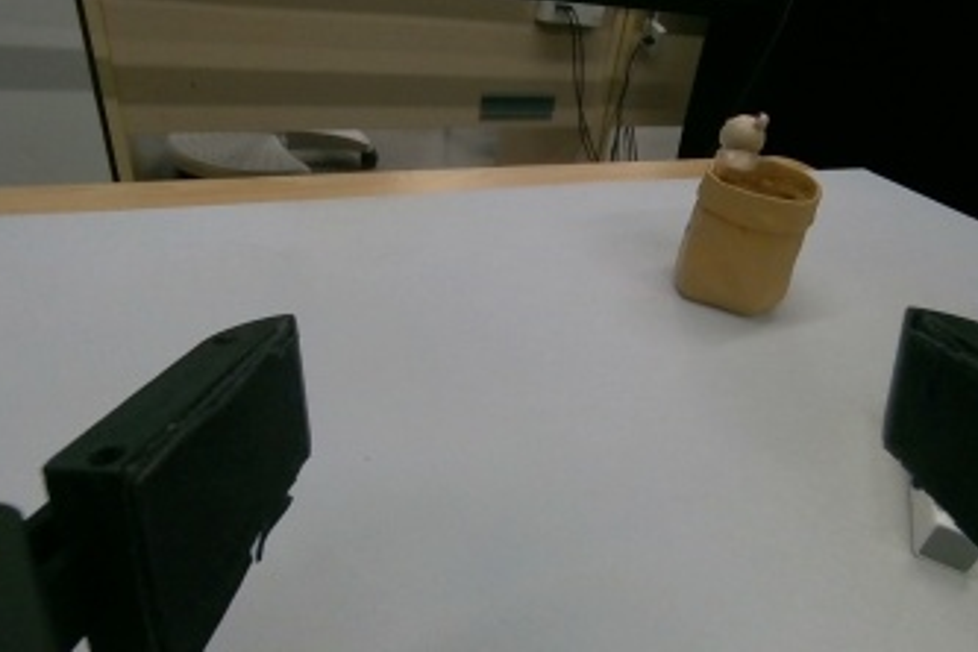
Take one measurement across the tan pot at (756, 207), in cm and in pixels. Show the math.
Actual span ≈ 6.1 cm
Opposite edges: (693, 215), (800, 248)
Span in the image = √((800 − 693)² + (248 − 215)²) = 112 px
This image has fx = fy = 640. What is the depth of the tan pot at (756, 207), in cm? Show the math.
Depth = focal length × actual span / span in the image = 640 × 6.1 / 112 = 34.9 cm
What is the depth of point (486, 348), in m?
0.316
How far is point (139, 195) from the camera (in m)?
0.441
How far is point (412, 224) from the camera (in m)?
0.421
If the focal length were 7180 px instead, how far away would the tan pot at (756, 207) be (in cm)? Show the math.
Depth = focal length × actual span / span in the image = 7180 × 6.1 / 112 = 391.1 cm
